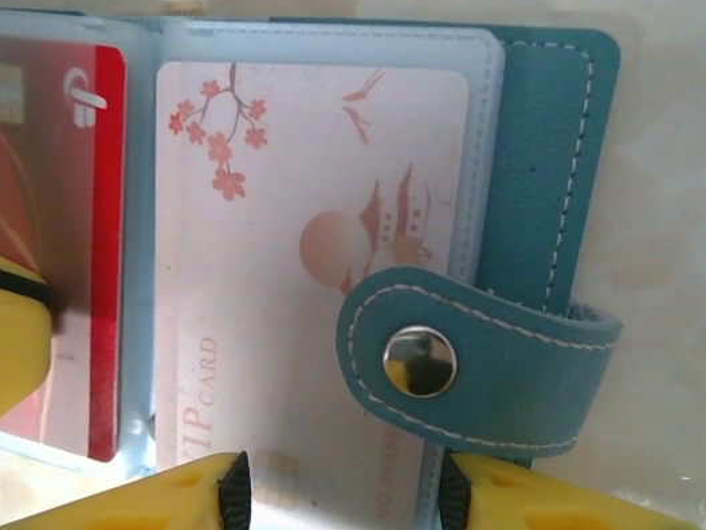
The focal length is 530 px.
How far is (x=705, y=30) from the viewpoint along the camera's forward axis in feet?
0.265

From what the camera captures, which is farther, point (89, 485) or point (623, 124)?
point (89, 485)

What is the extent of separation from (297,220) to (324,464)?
44 millimetres

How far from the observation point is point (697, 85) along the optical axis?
0.082 m

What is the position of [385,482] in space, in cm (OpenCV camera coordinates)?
(0.6, 3.8, 9.1)

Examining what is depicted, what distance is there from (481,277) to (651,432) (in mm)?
43

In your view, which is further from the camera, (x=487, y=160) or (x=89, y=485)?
(x=89, y=485)

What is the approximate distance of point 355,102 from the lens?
8.3 cm

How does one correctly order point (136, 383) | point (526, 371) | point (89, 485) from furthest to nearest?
point (89, 485) > point (136, 383) > point (526, 371)

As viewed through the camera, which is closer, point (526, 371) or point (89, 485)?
point (526, 371)

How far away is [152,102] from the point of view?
96mm

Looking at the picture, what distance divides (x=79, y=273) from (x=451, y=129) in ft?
0.250

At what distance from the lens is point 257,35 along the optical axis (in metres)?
0.087

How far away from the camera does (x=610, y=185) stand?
88mm

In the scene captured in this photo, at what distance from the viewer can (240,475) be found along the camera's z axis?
0.086 m

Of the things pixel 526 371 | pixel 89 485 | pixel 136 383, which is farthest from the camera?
pixel 89 485

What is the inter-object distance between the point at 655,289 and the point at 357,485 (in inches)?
2.41

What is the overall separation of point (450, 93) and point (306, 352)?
0.048 meters

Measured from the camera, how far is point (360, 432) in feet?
0.299

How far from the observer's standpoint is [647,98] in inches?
3.32

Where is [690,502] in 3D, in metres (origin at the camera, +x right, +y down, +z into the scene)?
(0.060, 0.042, 0.093)

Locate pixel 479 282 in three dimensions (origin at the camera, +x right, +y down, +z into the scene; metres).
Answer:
(0.021, 0.003, 0.086)

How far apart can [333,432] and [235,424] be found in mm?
20
